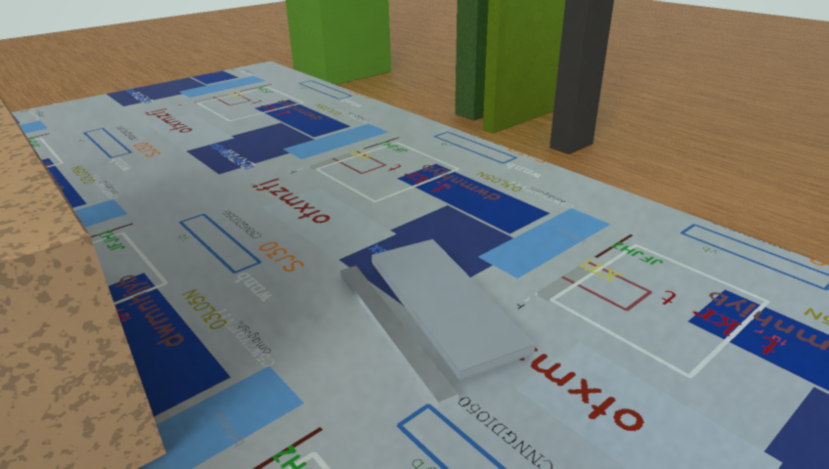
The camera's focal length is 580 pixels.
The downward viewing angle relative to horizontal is 31 deg.
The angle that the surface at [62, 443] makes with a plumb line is 0 deg.
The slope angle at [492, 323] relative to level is 0 deg.
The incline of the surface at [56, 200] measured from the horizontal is 0 deg.
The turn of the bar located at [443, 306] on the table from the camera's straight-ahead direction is 25 deg.
